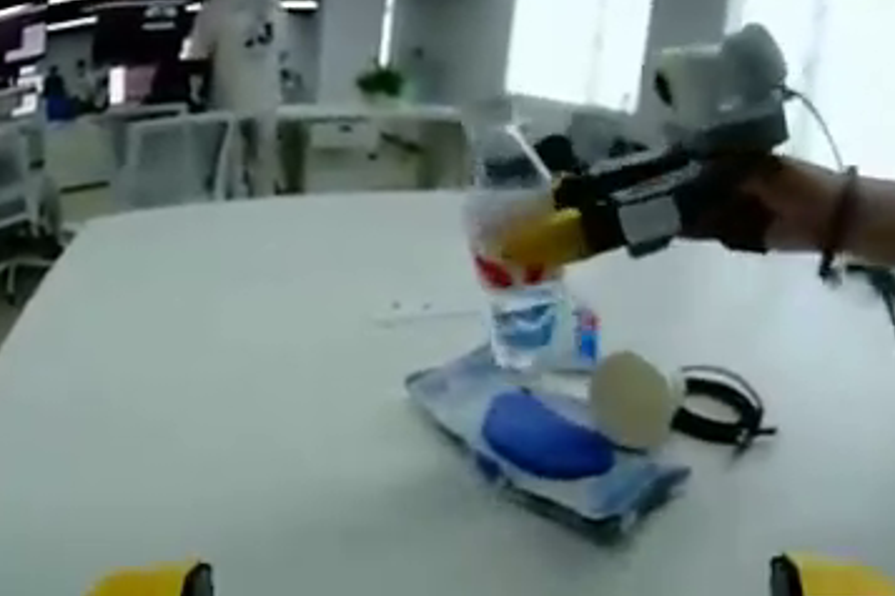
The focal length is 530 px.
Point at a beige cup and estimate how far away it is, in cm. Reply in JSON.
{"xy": [635, 399], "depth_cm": 40.8}
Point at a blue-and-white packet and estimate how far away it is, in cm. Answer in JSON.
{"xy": [607, 494], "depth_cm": 34.5}
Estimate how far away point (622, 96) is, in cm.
319.7
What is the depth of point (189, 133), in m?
1.390
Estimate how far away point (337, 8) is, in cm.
477.2
